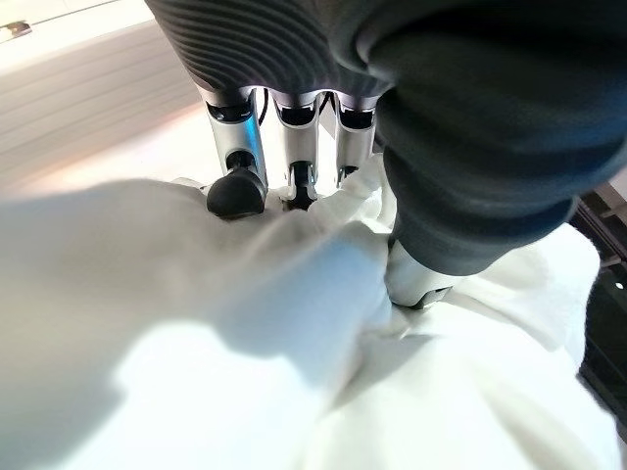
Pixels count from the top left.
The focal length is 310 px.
### What is the depth value of the spot at pixel <420, 254>, in millimeters? Just the number.
73

### Work out how far the spot at pixel <334, 267> is from the camera's viewpoint. I need it in millimeters. Just the number.
93

### Is it the spot at pixel <53, 290> or the spot at pixel <216, 98> that's farther from the camera?
spot at pixel <216, 98>

### Estimate depth: the spot at pixel <81, 393>. I need it in millimeters. Just the number.
78

### please estimate depth for the spot at pixel <580, 286>
I need it in millimeters. Just the number.
96

### What's the distance from my viewpoint to the spot at pixel <169, 303>, in millimeters? Just the number.
93

### Tell me how far it is between the spot at pixel <334, 267> and the spot at pixel <53, 290>. I need it in millimeters. Just the number.
80

